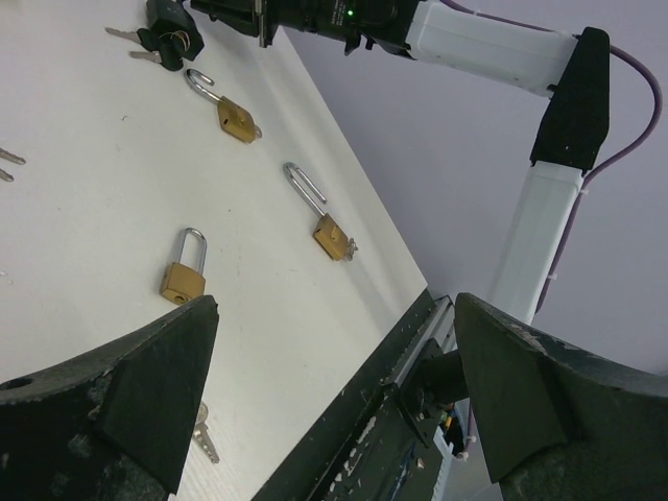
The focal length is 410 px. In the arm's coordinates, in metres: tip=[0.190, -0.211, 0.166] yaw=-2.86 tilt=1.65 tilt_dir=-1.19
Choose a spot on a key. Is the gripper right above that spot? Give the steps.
Key: at (203, 432)
Going straight down, the gripper lands at: (105, 427)
Gap right in the image ~ 0.059 m
Gap up in the image ~ 0.016 m
Image right, in the arm's axes = (cos(yaw), sin(yaw)) = (cos(-2.86), sin(-2.86)) = (-0.961, -0.278)
Image up, in the arm's axes = (-sin(yaw), cos(yaw)) = (0.278, -0.961)
Move = gap right * image right + gap up * image up = 0.059 * (-0.961, -0.278) + 0.016 * (0.278, -0.961) = (-0.052, -0.032) m
New position = tip + move = (0.190, -0.211) + (-0.052, -0.032) = (0.138, -0.243) m
Distance to move = sqrt((-0.052)**2 + (-0.032)**2) = 0.061 m
Lined up (within 0.02 m)? 0.061 >= 0.02, so no
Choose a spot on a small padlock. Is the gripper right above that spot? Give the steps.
Small padlock: at (184, 282)
Going straight down, the gripper lands at: (105, 427)
Gap right in the image ~ 0.007 m
Gap up in the image ~ 0.104 m
Image right, in the arm's axes = (cos(yaw), sin(yaw)) = (cos(-2.86), sin(-2.86)) = (-0.961, -0.278)
Image up, in the arm's axes = (-sin(yaw), cos(yaw)) = (0.278, -0.961)
Move = gap right * image right + gap up * image up = 0.007 * (-0.961, -0.278) + 0.104 * (0.278, -0.961) = (0.022, -0.102) m
New position = tip + move = (0.190, -0.211) + (0.022, -0.102) = (0.212, -0.313) m
Distance to move = sqrt(0.022**2 + (-0.102)**2) = 0.104 m
Lined up (within 0.02 m)? 0.104 >= 0.02, so no
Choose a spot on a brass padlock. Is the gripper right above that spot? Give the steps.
Brass padlock: at (339, 247)
Going straight down, the gripper lands at: (105, 427)
Gap right in the image ~ 0.183 m
Gap up in the image ~ 0.286 m
Image right, in the arm's axes = (cos(yaw), sin(yaw)) = (cos(-2.86), sin(-2.86)) = (-0.961, -0.278)
Image up, in the arm's axes = (-sin(yaw), cos(yaw)) = (0.278, -0.961)
Move = gap right * image right + gap up * image up = 0.183 * (-0.961, -0.278) + 0.286 * (0.278, -0.961) = (-0.096, -0.326) m
New position = tip + move = (0.190, -0.211) + (-0.096, -0.326) = (0.094, -0.537) m
Distance to move = sqrt((-0.096)**2 + (-0.326)**2) = 0.340 m
Lined up (within 0.02 m)? 0.340 >= 0.02, so no
